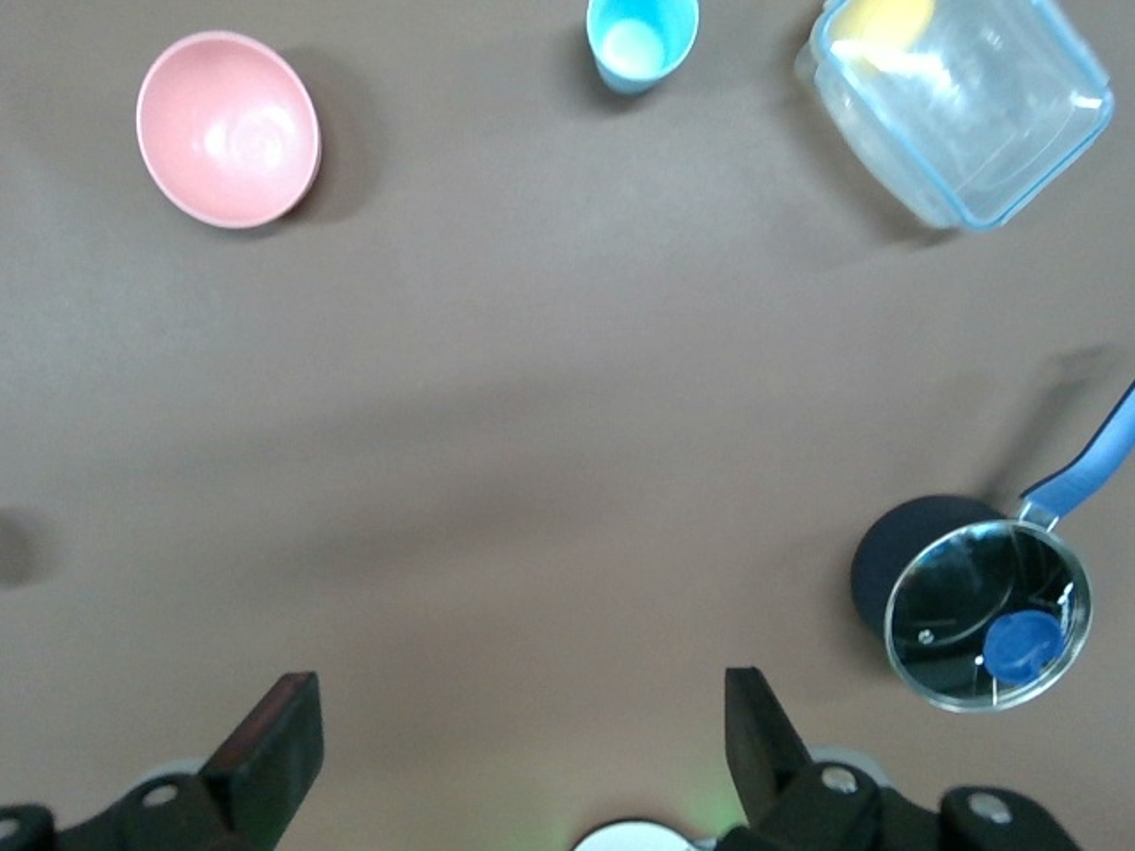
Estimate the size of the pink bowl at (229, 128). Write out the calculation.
Physical size ≈ 13.6 cm
Edge pixels: (164, 194), (291, 67)
Size in pixels = √((291 - 164)² + (194 - 67)²) = 180 px
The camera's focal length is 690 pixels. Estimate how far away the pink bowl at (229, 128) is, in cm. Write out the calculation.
Distance from the camera = focal length · physical size / size in pixels = 690 · 13.6 / 180 = 52.1 cm
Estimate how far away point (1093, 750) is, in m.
0.684
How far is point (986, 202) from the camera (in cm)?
50.5
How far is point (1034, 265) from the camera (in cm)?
57.9
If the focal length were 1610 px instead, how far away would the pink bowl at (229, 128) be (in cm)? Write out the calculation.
Distance from the camera = focal length · physical size / size in pixels = 1610 · 13.6 / 180 = 121.6 cm
